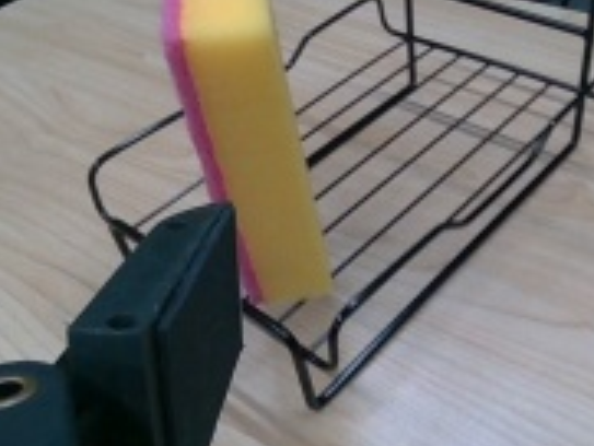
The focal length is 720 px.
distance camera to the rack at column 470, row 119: 15.1 inches
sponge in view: true
